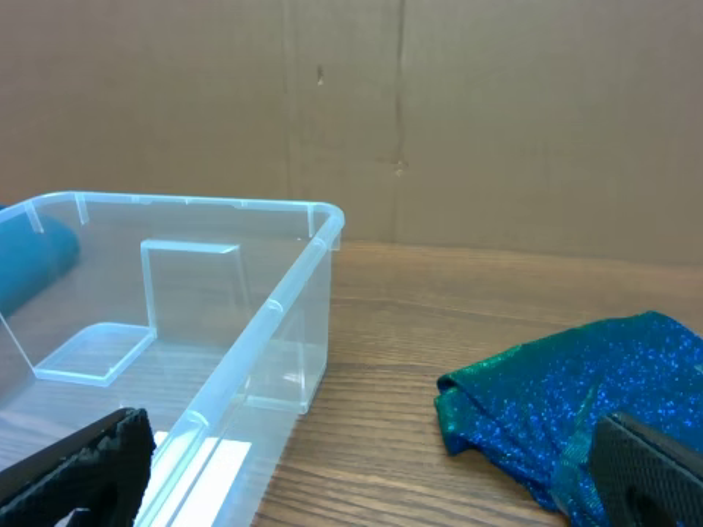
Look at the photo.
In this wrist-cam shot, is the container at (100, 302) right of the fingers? no
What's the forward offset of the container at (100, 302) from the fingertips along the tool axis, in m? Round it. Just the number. 0.32
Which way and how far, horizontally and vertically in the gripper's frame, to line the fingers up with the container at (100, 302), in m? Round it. 0.26 to the left, 0.15 down
